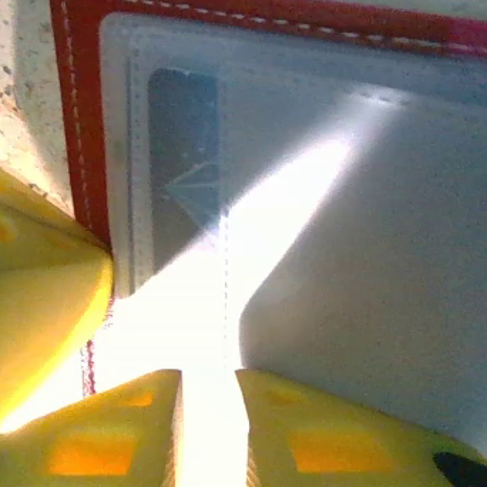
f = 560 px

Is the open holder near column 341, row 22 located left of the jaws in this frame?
no
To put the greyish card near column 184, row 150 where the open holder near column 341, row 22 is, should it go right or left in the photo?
right
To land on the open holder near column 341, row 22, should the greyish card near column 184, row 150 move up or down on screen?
up
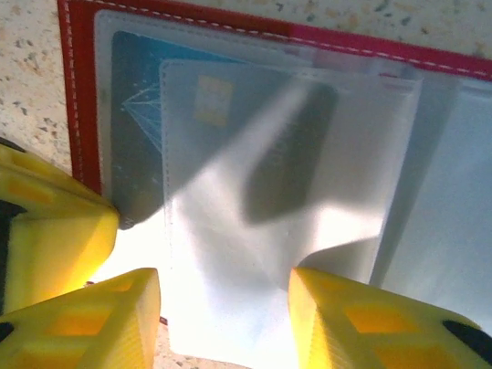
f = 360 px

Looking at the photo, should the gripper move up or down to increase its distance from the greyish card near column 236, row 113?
down
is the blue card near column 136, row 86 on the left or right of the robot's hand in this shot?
left
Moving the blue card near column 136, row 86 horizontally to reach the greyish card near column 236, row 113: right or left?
right
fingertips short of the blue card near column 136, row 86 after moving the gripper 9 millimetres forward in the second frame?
yes
